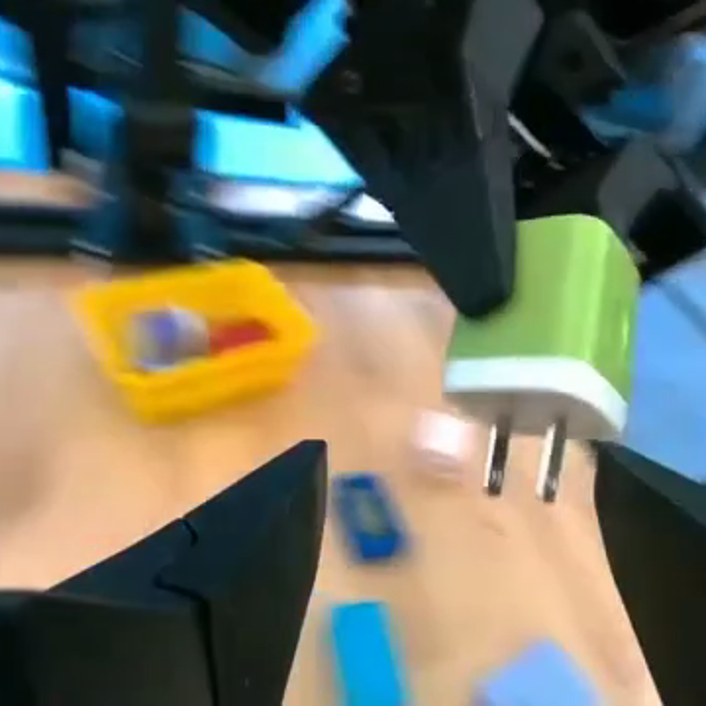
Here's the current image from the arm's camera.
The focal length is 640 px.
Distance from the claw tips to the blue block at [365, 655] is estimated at 12 inches.
